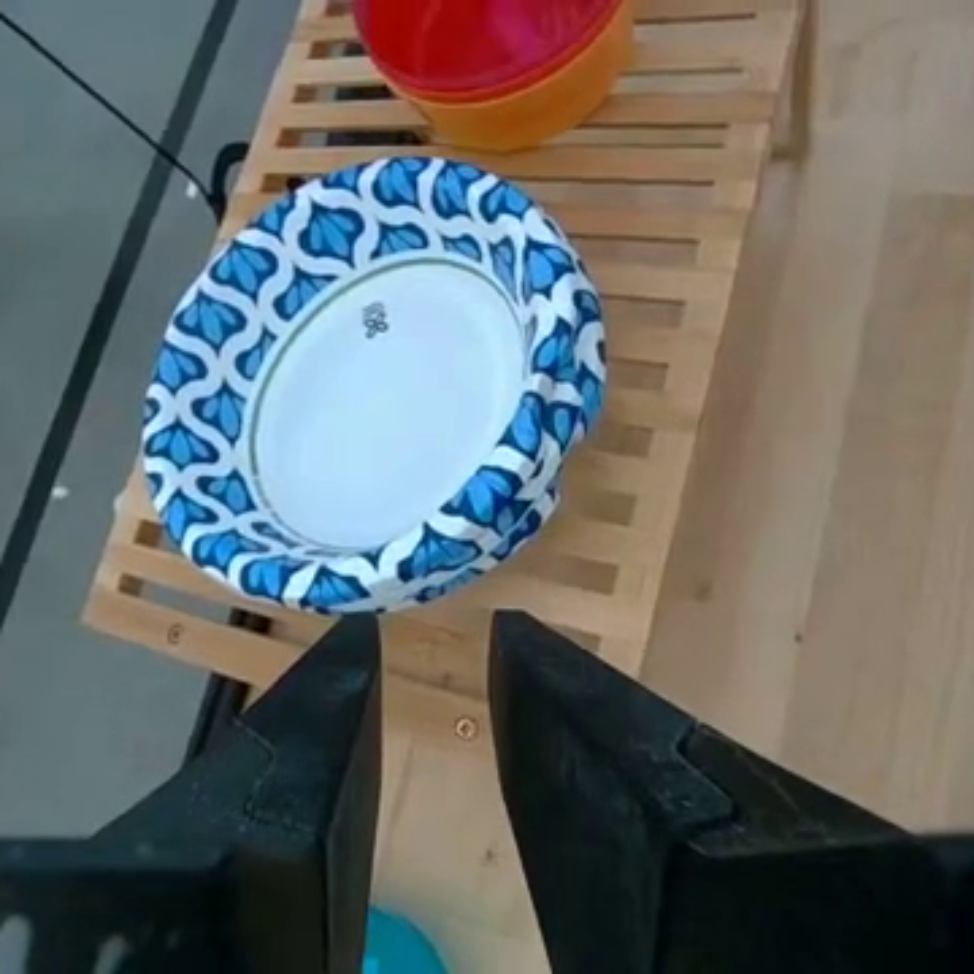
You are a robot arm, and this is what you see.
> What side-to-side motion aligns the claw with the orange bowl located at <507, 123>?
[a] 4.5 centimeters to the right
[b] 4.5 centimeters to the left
a
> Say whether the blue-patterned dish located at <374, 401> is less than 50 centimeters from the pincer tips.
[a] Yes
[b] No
a
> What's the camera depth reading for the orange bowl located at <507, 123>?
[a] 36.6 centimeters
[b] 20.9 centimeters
a
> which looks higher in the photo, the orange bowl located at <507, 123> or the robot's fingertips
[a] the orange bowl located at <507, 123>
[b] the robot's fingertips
a
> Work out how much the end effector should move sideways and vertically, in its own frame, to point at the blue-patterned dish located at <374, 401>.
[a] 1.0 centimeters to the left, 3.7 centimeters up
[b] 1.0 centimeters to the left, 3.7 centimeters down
b
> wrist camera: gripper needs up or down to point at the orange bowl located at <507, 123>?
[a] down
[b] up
b
